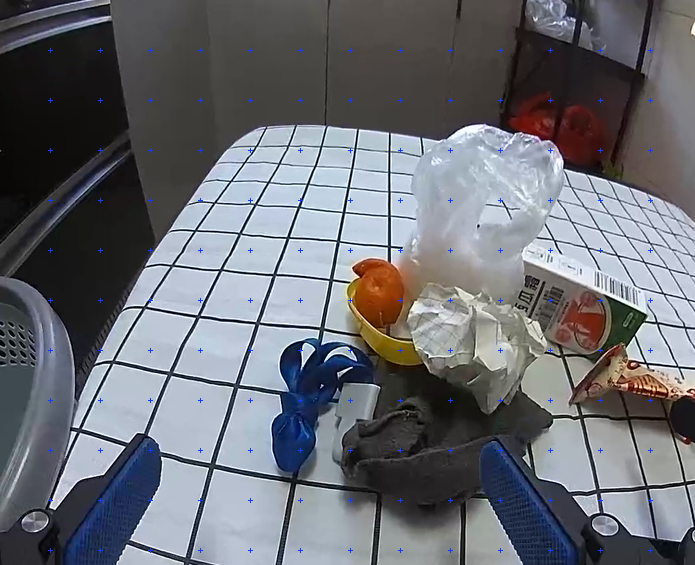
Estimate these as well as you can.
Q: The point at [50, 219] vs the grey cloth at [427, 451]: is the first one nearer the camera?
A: no
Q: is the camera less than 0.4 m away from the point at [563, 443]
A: yes
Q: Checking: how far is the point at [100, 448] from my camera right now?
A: 0.16 m
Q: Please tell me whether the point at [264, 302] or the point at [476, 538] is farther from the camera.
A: the point at [264, 302]
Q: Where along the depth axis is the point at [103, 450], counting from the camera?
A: 0.16 m
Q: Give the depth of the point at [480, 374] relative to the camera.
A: 0.15 m
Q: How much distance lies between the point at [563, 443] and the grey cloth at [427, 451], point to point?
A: 0.10 m
